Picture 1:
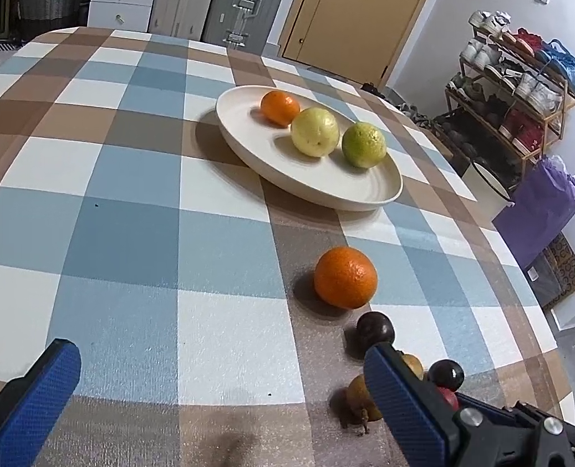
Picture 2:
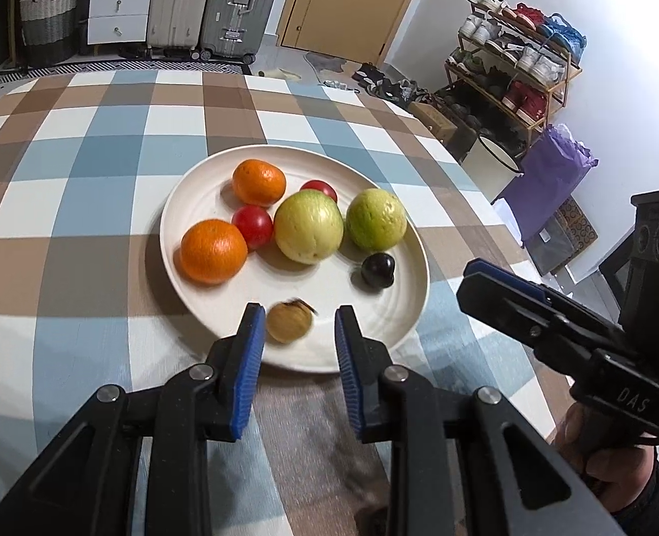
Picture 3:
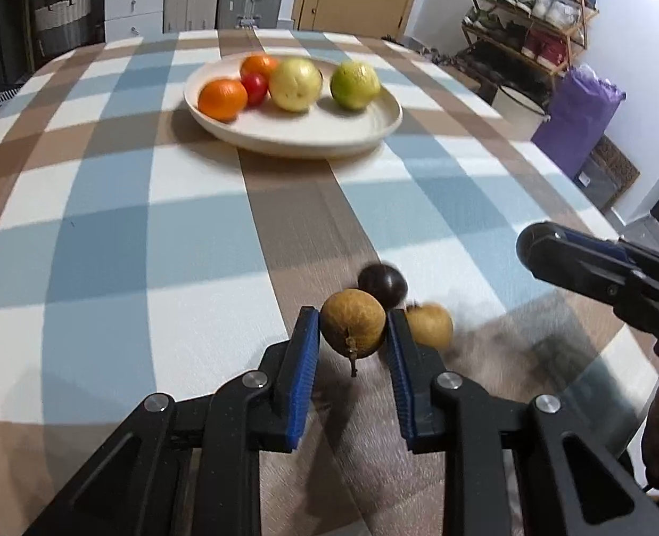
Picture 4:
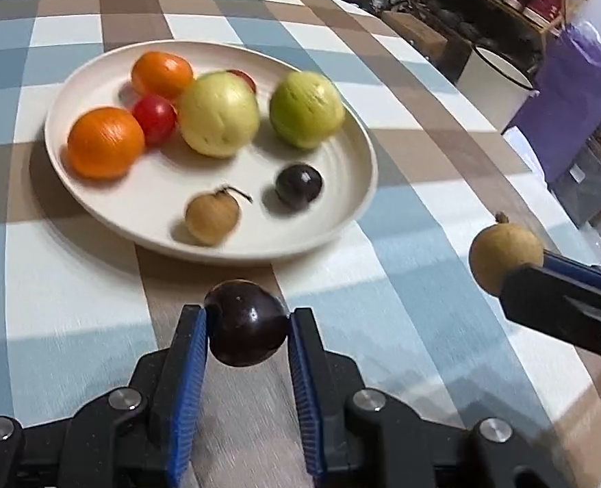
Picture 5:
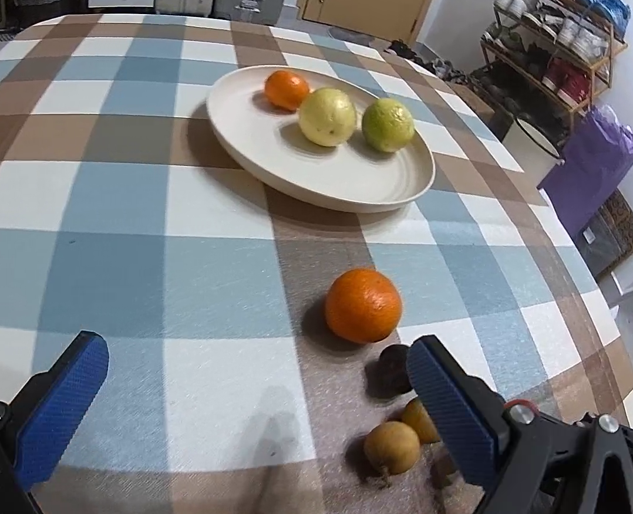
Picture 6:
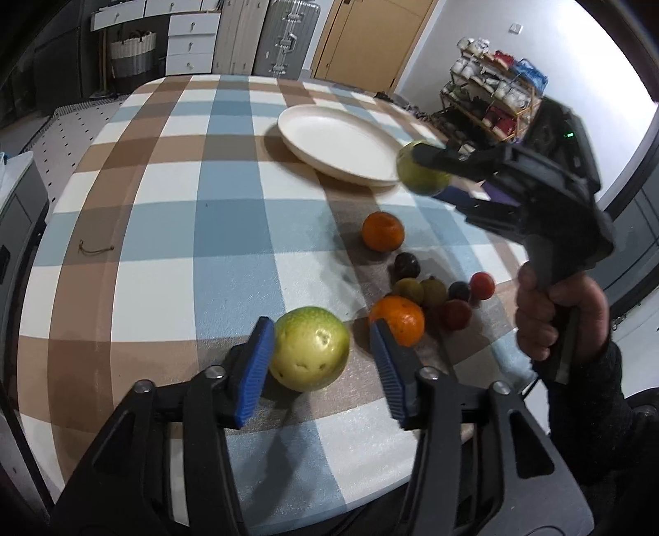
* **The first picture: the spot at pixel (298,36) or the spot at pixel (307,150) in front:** The spot at pixel (307,150).
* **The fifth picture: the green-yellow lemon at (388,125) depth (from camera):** 28.8 centimetres.
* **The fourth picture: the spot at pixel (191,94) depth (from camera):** 21.3 centimetres.
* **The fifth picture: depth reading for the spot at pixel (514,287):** 27.7 centimetres.
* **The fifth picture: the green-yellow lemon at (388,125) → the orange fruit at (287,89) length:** 9.3 centimetres.
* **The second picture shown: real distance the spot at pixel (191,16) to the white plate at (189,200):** 161.1 centimetres.
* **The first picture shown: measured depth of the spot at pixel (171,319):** 16.5 centimetres.
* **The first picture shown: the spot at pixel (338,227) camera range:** 27.9 centimetres.
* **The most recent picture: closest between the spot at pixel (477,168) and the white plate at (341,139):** The spot at pixel (477,168).
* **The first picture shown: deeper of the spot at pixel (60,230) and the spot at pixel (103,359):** The spot at pixel (60,230).
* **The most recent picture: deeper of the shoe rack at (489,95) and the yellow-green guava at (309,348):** The shoe rack.
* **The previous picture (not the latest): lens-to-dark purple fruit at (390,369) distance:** 17.4 centimetres.
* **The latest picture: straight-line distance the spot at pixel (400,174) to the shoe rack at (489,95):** 162.9 centimetres.
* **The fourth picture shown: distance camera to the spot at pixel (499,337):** 23.7 centimetres.
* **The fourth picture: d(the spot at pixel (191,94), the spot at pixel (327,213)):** 10.2 centimetres.
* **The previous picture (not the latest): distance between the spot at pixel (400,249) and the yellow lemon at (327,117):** 11.2 centimetres.
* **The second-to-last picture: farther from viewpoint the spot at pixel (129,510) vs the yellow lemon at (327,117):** The yellow lemon at (327,117).
